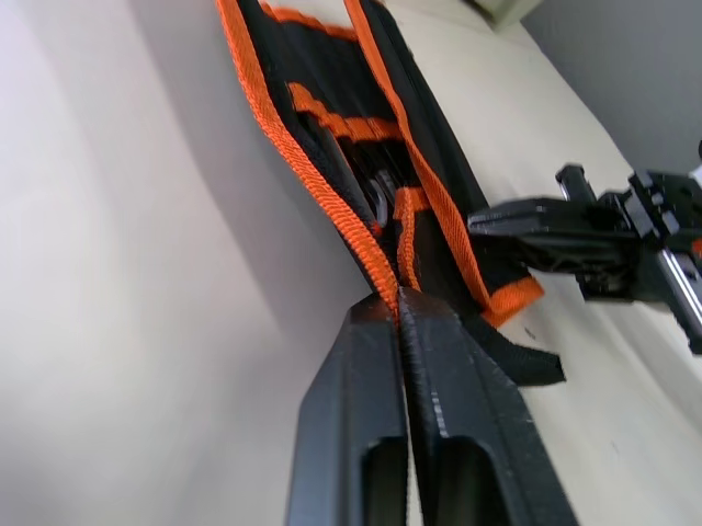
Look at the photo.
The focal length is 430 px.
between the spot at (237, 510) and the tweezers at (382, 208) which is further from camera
the tweezers at (382, 208)

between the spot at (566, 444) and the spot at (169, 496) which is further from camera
the spot at (566, 444)

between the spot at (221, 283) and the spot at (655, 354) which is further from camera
the spot at (655, 354)

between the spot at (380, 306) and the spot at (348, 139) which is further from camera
the spot at (348, 139)

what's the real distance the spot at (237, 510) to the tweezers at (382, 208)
10.5 centimeters

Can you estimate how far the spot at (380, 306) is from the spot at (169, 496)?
5.7 centimeters

